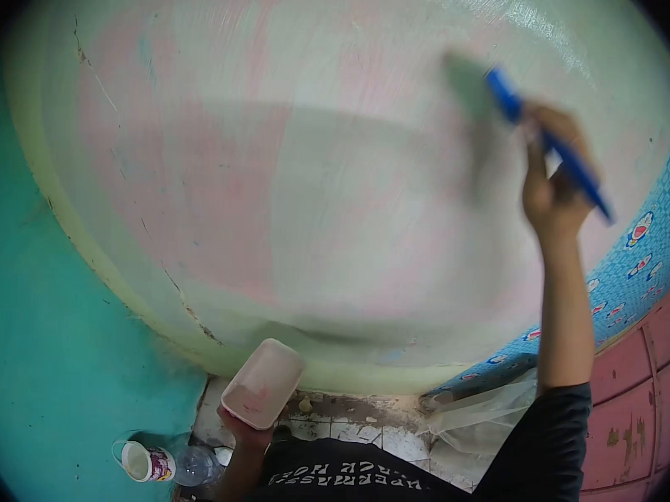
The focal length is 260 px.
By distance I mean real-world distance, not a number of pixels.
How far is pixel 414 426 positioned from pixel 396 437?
0.13 metres

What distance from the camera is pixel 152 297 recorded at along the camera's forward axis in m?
0.75

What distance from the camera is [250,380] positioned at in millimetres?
488

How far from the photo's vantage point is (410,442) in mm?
1182

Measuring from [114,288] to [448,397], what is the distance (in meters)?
1.61

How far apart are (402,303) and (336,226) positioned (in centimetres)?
25.6

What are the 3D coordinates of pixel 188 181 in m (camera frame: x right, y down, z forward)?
(-0.209, -0.102, 0.318)

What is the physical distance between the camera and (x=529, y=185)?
0.522 feet

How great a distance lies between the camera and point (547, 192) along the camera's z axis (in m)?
0.14

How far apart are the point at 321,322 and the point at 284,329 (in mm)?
133

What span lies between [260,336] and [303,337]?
0.14 meters

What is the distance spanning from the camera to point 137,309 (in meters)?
0.74

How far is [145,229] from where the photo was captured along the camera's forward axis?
0.40 m

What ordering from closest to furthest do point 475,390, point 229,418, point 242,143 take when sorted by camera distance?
point 242,143 → point 229,418 → point 475,390

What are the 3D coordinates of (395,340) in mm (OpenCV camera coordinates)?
(170, 249, 680)

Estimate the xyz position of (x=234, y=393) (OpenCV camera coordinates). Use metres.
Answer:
(-0.214, 0.305, 0.460)

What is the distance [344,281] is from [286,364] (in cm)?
22.0

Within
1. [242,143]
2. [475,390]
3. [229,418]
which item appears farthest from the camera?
[475,390]

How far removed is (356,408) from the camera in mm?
1327

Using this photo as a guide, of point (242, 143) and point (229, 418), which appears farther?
point (229, 418)

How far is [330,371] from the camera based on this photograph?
974mm

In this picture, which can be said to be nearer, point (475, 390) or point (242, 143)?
point (242, 143)

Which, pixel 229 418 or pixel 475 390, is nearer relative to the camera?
pixel 229 418
